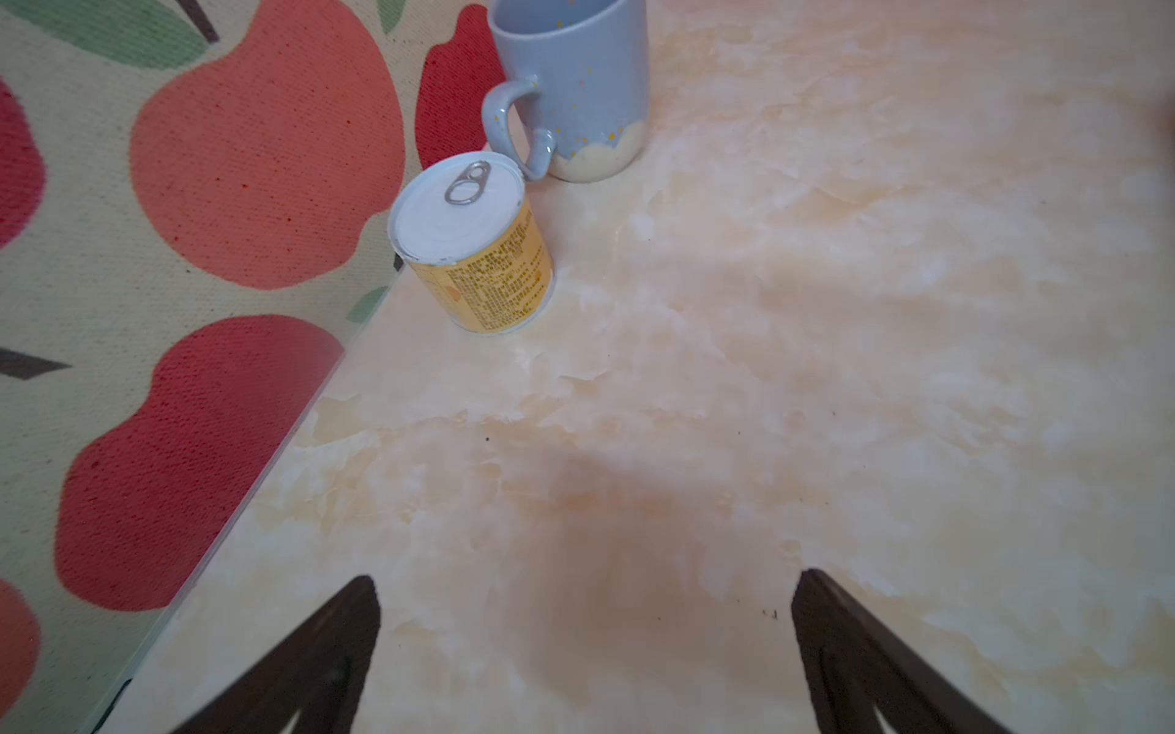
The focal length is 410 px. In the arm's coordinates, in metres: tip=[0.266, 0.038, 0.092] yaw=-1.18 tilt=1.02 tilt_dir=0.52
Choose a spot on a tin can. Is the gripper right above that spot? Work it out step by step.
Tin can: at (462, 227)
Where the gripper would land: (620, 605)
Offset right in the image ≈ -0.065 m
Offset up in the image ≈ 0.153 m
Image right, in the arm's axes = (cos(yaw), sin(yaw)) = (cos(-1.18), sin(-1.18)) = (0.381, -0.925)
Image up, in the arm's axes = (-sin(yaw), cos(yaw)) = (0.925, 0.381)
Move = offset right · image right + offset up · image up = -0.065 · (0.381, -0.925) + 0.153 · (0.925, 0.381) = (0.117, 0.118) m
Target = tip + move = (0.266, 0.038) + (0.117, 0.118) = (0.383, 0.156) m
Length of the move = √(0.117² + 0.118²) = 0.166 m
Lined up (within 0.02 m)? 0.166 ≥ 0.02, so no
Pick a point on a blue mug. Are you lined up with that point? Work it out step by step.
Blue mug: at (573, 47)
Where the gripper would land: (620, 605)
Offset right in the image ≈ -0.003 m
Offset up in the image ≈ 0.235 m
Image right, in the arm's axes = (cos(yaw), sin(yaw)) = (cos(-1.18), sin(-1.18)) = (0.381, -0.925)
Image up, in the arm's axes = (-sin(yaw), cos(yaw)) = (0.925, 0.381)
Move = offset right · image right + offset up · image up = -0.003 · (0.381, -0.925) + 0.235 · (0.925, 0.381) = (0.216, 0.092) m
Target = tip + move = (0.266, 0.038) + (0.216, 0.092) = (0.482, 0.130) m
Length of the move = √(0.216² + 0.092²) = 0.235 m
Lined up (within 0.02 m)? 0.235 ≥ 0.02, so no
